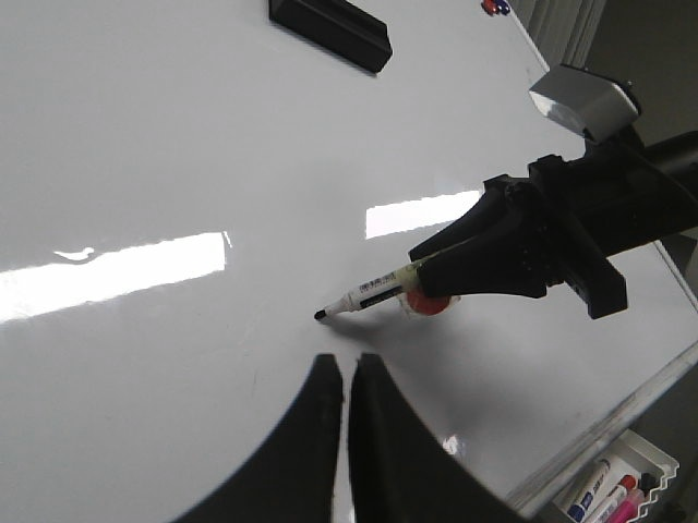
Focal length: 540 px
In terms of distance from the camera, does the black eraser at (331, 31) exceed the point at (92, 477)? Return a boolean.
True

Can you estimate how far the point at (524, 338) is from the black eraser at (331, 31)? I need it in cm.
Approx. 31.6 cm.

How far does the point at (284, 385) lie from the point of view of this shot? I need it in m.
Approx. 0.301 m.

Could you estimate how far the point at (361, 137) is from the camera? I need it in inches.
Approx. 18.1 in.

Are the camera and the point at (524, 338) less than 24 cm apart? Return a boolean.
False

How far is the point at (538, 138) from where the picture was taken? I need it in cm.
Approx. 68.0 cm.

